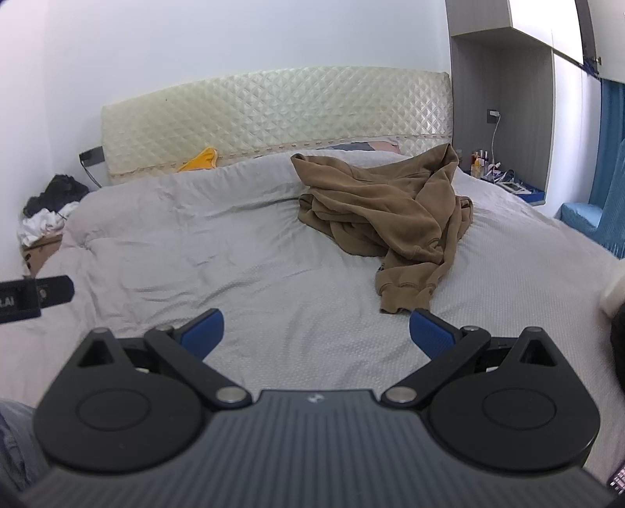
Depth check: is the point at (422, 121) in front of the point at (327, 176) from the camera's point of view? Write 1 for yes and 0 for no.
0
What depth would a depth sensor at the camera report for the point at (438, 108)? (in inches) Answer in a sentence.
Its depth is about 57.1 inches.
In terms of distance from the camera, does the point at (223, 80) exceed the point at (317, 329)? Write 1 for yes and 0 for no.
1
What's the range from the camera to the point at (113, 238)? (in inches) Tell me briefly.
Roughly 31.4 inches from the viewpoint.
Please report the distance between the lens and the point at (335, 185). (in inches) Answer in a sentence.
I'd estimate 30.7 inches.
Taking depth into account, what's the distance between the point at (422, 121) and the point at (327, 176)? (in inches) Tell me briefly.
Approximately 38.2 inches.
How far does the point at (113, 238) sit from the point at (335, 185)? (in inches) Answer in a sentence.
The distance is about 29.6 inches.
